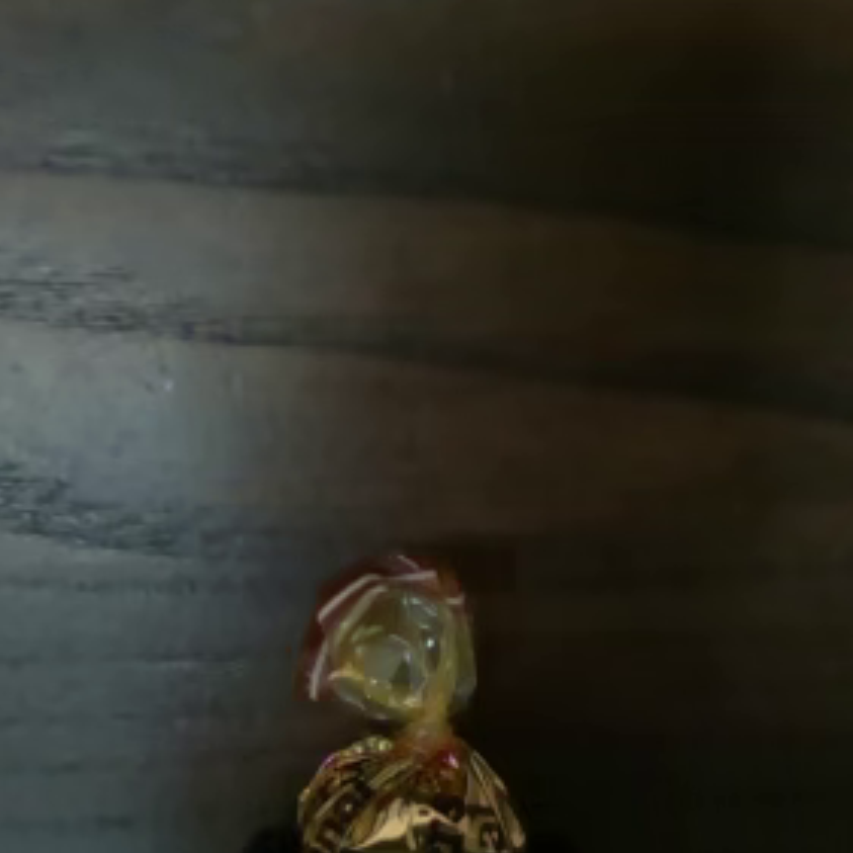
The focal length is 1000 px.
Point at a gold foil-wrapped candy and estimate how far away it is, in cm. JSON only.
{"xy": [414, 836], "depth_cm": 8.6}
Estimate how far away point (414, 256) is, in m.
0.089
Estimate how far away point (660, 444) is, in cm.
9.2
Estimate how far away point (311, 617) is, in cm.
9.3
